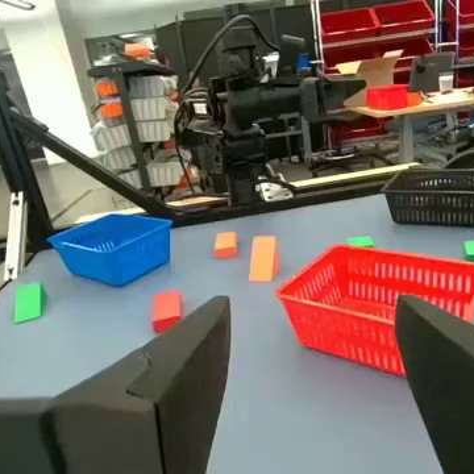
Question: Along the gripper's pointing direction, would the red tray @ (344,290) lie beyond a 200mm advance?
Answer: Yes.

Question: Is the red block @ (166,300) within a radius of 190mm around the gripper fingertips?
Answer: No.

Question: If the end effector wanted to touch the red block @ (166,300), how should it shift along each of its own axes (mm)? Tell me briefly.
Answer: Move the gripper 124mm left, 168mm down and 312mm forward.

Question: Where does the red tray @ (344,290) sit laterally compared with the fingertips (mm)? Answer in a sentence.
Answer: The side-to-side move that centers the gripper on the red tray @ (344,290) is 63mm right.

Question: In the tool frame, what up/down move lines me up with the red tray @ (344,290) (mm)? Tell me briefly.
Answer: You'd move 145mm down.

